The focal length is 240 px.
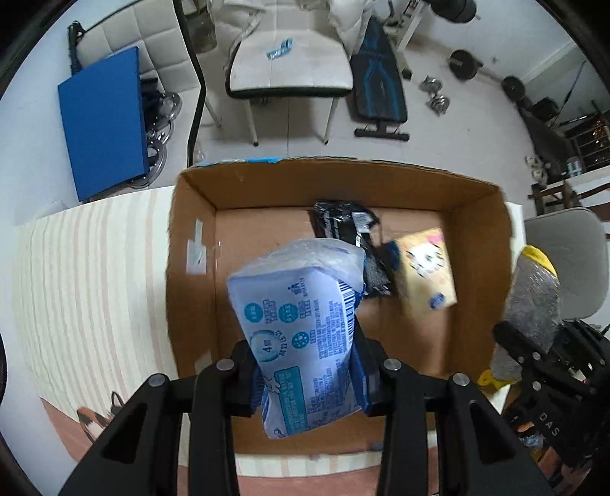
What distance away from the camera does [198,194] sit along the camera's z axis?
18.8cm

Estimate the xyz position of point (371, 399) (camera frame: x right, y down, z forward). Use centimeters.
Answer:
(2.0, 4.5, 6.3)

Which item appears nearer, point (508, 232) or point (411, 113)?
point (508, 232)

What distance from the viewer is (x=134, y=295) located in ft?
0.768

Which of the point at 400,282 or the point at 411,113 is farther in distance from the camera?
the point at 411,113

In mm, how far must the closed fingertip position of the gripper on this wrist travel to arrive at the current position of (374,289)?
128

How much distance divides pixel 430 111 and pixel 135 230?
1.443 m

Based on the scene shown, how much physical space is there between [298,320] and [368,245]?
175mm

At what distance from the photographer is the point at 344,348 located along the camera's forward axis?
0.086 metres

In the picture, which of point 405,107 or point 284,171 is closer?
point 284,171

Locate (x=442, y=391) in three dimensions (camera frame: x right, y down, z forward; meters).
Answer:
(0.047, 0.047, 0.062)

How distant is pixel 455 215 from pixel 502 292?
11.4 centimetres

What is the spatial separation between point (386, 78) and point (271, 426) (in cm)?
126.6

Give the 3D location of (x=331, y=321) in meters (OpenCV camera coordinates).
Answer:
(0.009, 0.023, 0.083)

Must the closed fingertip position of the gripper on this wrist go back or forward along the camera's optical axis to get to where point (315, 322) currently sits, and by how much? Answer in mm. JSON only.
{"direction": "back", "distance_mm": 50}

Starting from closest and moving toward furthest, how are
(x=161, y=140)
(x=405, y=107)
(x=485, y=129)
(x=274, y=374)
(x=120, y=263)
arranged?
(x=274, y=374) < (x=120, y=263) < (x=161, y=140) < (x=405, y=107) < (x=485, y=129)

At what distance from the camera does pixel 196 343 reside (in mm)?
178

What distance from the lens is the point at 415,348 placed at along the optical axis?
0.257m

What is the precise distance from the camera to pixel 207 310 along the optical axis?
0.211 metres

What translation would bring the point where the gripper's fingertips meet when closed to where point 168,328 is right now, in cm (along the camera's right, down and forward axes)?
(-9.7, 1.5, 0.8)

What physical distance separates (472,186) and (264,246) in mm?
228

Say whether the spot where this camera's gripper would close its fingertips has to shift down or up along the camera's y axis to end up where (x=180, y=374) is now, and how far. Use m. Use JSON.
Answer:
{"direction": "down", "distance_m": 0.052}

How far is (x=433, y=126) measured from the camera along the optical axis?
3.304ft

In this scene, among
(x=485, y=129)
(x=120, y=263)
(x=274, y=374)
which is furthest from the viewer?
(x=485, y=129)

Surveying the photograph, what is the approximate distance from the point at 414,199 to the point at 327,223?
100mm

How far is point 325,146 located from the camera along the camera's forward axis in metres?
0.942

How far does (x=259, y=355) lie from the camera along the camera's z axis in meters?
0.078
